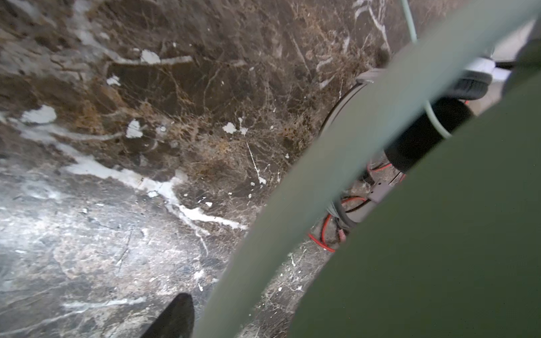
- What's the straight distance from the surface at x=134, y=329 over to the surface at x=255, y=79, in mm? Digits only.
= 198
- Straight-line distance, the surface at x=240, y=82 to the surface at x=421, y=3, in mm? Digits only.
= 289
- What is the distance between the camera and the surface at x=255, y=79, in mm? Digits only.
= 174
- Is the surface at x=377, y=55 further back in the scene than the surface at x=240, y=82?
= Yes.
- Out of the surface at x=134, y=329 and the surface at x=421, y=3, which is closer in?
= surface at x=134, y=329
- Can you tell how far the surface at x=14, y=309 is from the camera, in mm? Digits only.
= 117
